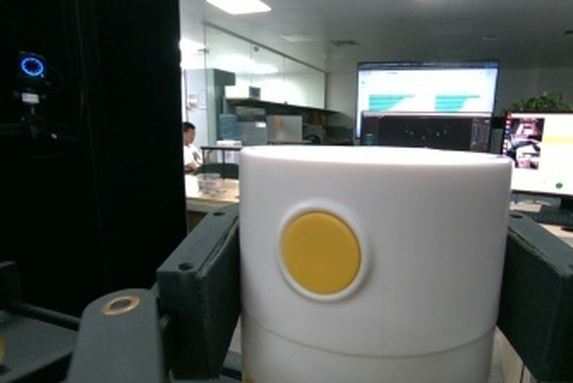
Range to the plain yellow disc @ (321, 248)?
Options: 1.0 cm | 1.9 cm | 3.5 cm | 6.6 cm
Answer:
6.6 cm
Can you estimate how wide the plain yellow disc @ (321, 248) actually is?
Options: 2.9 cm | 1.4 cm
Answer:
1.4 cm
